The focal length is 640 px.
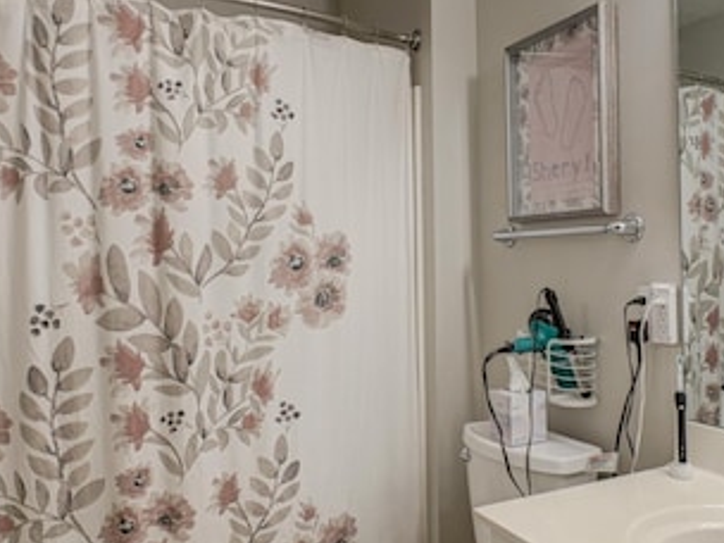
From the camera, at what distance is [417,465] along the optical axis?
2.15 meters

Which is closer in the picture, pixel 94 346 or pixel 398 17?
pixel 94 346

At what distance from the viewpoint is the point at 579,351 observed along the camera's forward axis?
1.63 m

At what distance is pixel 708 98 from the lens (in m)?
1.30

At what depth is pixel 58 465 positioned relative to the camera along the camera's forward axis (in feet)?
5.78

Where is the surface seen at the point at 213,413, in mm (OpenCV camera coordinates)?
(-403, 395, 1881)

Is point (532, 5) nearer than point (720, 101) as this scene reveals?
No

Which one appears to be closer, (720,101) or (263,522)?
(720,101)

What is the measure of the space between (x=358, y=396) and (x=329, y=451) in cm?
19

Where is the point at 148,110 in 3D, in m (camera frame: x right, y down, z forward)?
(-0.57, -0.45, 1.83)

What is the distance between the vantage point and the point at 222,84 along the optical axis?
1909mm

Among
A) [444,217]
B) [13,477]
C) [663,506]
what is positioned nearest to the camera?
[663,506]

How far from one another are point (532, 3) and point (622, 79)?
46cm

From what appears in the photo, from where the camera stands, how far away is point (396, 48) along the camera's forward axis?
2.14m

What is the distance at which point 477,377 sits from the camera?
6.97 ft

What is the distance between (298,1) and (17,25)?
4.24 ft

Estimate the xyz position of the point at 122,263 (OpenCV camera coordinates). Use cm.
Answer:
(-63, -3, 181)

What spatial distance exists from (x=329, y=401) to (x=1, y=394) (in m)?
0.86

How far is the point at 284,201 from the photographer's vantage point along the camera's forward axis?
197 cm

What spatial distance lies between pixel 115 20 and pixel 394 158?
0.89 m

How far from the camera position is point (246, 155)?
6.35 feet

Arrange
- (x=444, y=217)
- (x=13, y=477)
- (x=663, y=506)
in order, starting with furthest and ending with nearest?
(x=444, y=217) > (x=13, y=477) > (x=663, y=506)

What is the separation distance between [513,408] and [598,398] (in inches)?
8.9
